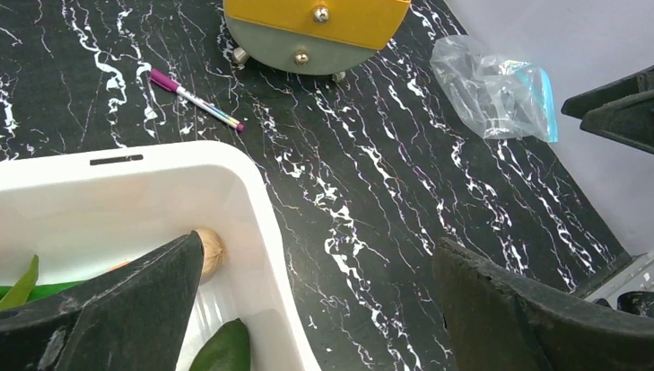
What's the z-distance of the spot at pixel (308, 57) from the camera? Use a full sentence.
The camera is separated from the spot at pixel (308, 57) by 55.1 cm.
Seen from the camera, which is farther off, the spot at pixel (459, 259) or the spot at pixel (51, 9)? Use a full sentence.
Of the spot at pixel (459, 259) and the spot at pixel (51, 9), the camera is farther from the spot at pixel (51, 9).
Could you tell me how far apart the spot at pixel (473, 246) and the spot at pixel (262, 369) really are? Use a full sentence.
In the real scene, the spot at pixel (473, 246) and the spot at pixel (262, 369) are separated by 35.9 cm, point to point.
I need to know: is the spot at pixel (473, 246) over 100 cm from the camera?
no
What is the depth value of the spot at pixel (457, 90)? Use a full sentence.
From the viewpoint of this photo, the spot at pixel (457, 90) is 67.1 cm away.
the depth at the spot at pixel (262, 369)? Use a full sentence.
The camera sees the spot at pixel (262, 369) at a depth of 35.8 cm.
